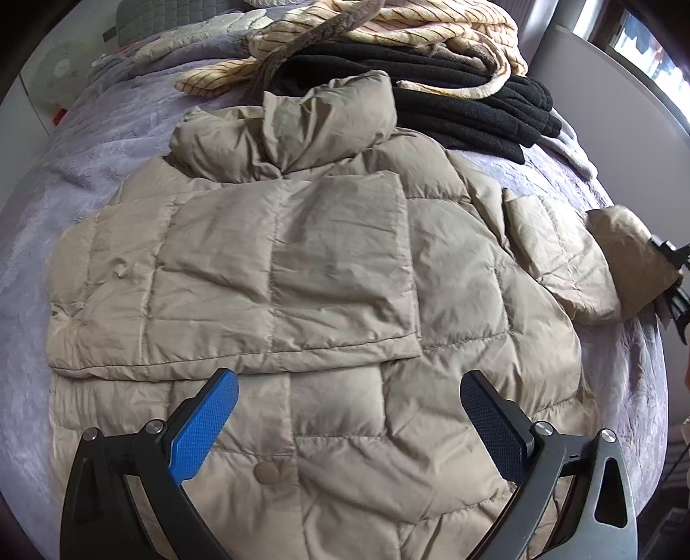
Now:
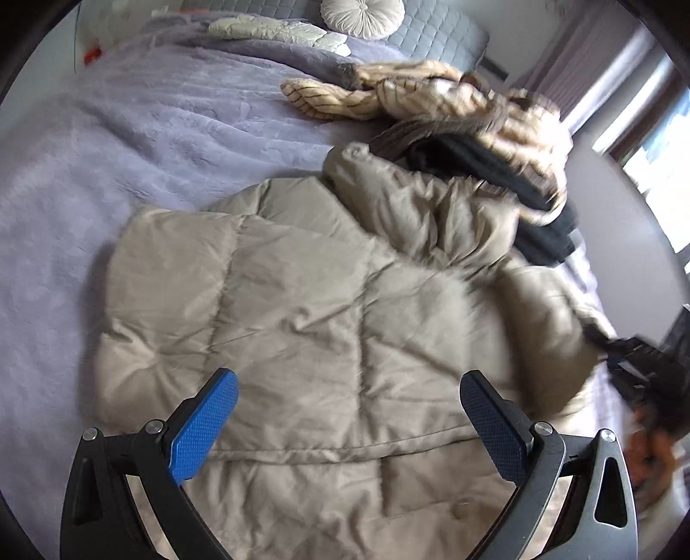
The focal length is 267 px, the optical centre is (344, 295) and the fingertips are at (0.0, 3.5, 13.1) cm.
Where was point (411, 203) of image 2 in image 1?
[225, 133]
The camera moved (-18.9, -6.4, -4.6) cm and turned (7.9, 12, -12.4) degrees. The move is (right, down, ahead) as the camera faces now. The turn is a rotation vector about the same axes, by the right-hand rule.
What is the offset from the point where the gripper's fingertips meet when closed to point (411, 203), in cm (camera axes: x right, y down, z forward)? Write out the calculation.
Same point in image 1: (225, 133)
Lens distortion: too large to triangulate
Depth by eye: about 25.1 cm
Right of the camera: about 6.8 cm
Down from the camera: about -9.2 cm
Offset = (right, down, depth) - fingertips = (6.8, -9.2, 25.1) - (0.0, 3.5, 13.1) = (6.8, -12.7, 12.0) cm
Would closing now pinch that exact spot? no
